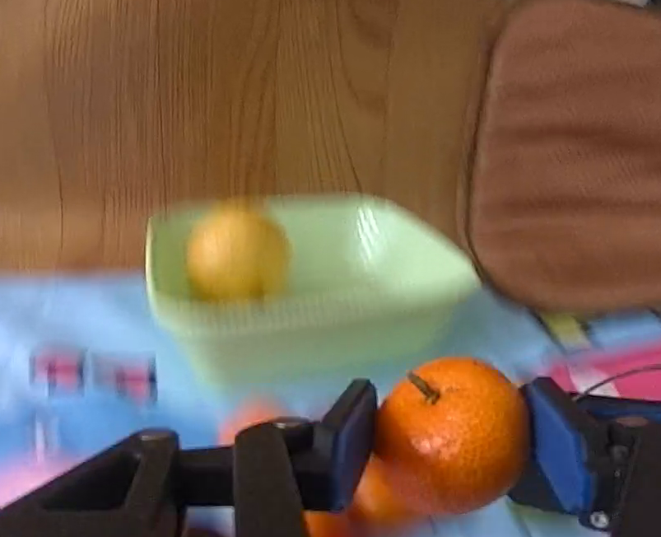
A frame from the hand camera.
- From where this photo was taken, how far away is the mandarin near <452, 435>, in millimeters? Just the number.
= 127
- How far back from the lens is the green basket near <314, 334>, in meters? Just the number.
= 0.289
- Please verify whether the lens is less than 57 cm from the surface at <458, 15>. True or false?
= true
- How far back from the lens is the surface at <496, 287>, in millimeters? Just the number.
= 425
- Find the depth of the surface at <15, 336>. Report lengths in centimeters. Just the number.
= 34.7
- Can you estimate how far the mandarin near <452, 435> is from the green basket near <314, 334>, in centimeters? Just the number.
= 16.6
